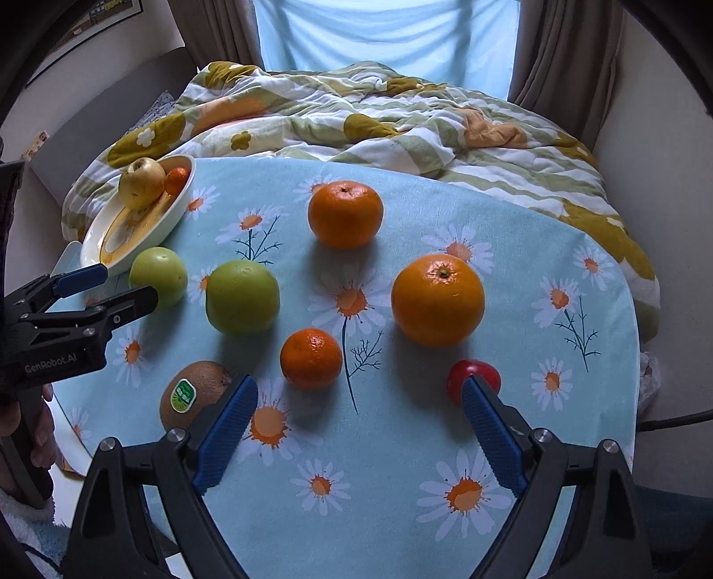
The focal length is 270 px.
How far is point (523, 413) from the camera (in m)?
0.150
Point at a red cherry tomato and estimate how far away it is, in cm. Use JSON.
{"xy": [472, 367], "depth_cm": 14.6}
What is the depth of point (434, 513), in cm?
12.7
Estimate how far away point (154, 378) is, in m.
0.175
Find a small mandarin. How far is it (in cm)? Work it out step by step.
Pixel: (311, 358)
Opposite edges: (281, 369), (340, 349)
Span in pixels = √((340 - 281)² + (369 - 349)²) = 62 px
Physical span ≈ 3.6 cm
Depth = focal length × physical span / span in pixels = 270 × 3.6 / 62 = 15.7 cm
